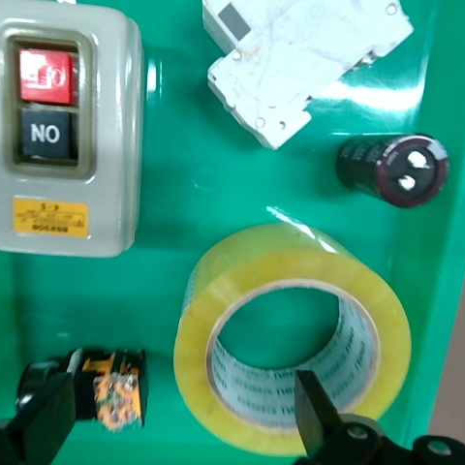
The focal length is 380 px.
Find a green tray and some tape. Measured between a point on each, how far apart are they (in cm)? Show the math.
Green tray: pixel (11, 310), depth ≈ 21.0 cm
Tape: pixel (241, 402), depth ≈ 19.5 cm
Offset in the image plane ≈ 13.6 cm
Depth offset = 21.0 − 19.5 = 1.5 cm
Distance = √(offset in the image plane² + depth offset²) = √(13.6² + 1.5²) = 13.7 cm
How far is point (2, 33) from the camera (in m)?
0.133
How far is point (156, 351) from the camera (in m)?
0.225
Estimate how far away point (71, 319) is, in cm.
21.9
